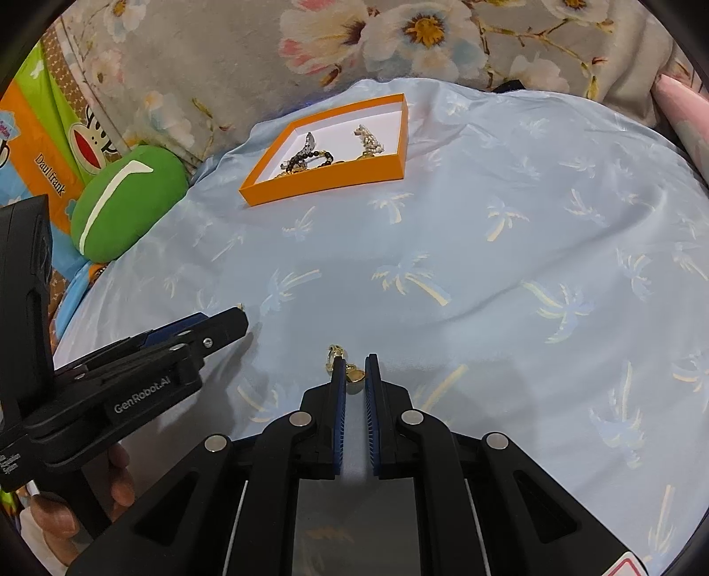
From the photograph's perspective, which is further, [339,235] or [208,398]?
[339,235]

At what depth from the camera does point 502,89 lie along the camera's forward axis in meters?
0.352

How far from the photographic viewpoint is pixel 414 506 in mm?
88

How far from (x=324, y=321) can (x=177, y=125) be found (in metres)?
0.642

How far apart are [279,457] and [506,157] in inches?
12.83

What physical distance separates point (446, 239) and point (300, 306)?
0.113 metres

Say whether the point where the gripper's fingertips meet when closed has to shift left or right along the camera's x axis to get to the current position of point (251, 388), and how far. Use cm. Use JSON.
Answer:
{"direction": "left", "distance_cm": 6.3}

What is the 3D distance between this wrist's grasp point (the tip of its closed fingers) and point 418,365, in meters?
0.030

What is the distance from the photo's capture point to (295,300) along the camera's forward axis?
18.7 centimetres

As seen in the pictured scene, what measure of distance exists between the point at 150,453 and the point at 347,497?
0.147 meters

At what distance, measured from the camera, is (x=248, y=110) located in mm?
446

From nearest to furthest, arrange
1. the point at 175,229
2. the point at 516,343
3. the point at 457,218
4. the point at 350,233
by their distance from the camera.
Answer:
the point at 516,343, the point at 457,218, the point at 350,233, the point at 175,229

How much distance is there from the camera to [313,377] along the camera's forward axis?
0.471ft

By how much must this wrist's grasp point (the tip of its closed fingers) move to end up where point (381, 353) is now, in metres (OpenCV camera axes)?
(0.012, -0.007, 0.013)

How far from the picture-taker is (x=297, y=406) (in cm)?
13.4

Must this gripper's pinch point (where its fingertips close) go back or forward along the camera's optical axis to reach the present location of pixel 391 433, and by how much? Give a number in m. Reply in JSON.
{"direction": "back", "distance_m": 0.054}

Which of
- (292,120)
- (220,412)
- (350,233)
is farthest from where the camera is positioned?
(292,120)

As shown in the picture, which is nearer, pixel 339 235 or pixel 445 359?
pixel 445 359

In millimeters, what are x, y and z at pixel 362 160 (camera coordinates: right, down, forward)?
(6, -138, 251)

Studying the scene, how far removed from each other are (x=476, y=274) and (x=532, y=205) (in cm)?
10.0

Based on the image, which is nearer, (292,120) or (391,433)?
(391,433)

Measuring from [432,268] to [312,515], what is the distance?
0.156 m

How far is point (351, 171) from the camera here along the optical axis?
0.266 meters

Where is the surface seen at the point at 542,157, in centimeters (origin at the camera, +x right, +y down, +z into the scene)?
(21.3, -16.1, 23.0)

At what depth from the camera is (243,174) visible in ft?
1.423

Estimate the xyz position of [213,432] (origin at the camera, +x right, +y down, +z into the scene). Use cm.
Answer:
(-8.5, 8.0, 13.4)

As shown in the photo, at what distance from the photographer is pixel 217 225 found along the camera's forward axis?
1.068ft
